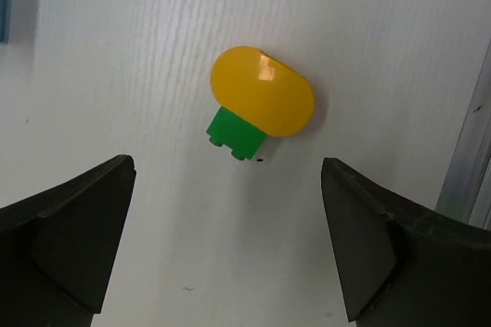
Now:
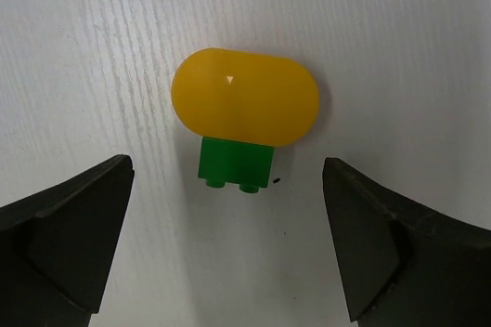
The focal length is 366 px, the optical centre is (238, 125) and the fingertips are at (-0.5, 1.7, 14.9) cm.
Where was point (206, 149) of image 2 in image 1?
[220, 115]
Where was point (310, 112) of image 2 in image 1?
[303, 120]
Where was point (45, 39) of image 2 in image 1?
out of view
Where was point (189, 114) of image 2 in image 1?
[219, 87]
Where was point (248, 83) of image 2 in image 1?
[269, 82]
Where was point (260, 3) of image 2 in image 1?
[303, 27]
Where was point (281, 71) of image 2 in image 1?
[294, 84]
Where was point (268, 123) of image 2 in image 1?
[270, 115]
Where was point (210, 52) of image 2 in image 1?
[251, 50]
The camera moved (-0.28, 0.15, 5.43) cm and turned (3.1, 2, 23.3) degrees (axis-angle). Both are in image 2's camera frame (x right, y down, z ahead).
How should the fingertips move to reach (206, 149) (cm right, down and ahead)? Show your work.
Match in image 1: (220, 115)
Lens distortion: small
Without the rotation = (220, 115) rotated by (-3.1, -2, -23.3) degrees = (209, 145)
Shift in y = 145 - 149 = -4 px, too small to triangulate
Depth: about 16.4 cm
Right of the camera = (x - centre x) * depth / focal length = (206 - 238) * 16.4 / 366 = -1.4 cm
Down from the camera = (y - centre y) * depth / focal length = (149 - 125) * 16.4 / 366 = 1.1 cm
From the fingertips = (right, down, depth) - fingertips = (-1.4, 1.1, 16.4) - (-0.5, 1.7, 14.9) = (-0.9, -0.6, 1.5) cm
Between the fingers? maybe
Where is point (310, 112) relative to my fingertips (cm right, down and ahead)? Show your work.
Match in image 1: (303, 120)
Lens distortion: small
Without the rotation = (303, 120) rotated by (-3.1, -2, -23.3) degrees = (287, 117)
Shift in x = 287 - 310 = -23 px
Pixels from centre = 287 - 238 = 49 px
Depth = (focal length * move right - pixels from centre * move ahead) / shift = (366 * (-0.28) - 49 * 5.43) / (-23) = (-102.48 - 266.07) / (-23) = -368.55 / (-23) = 16.0 cm
Right of the camera = (x - centre x) * depth / focal length = (310 - 238) * 16.0 / 366 = 3.1 cm
Down from the camera = (y - centre y) * depth / focal length = (112 - 125) * 16.0 / 366 = -0.6 cm
From the fingertips = (right, down, depth) - fingertips = (3.1, -0.6, 16.0) - (-0.5, 1.7, 14.9) = (3.6, -2.3, 1.1) cm
Between the fingers? no
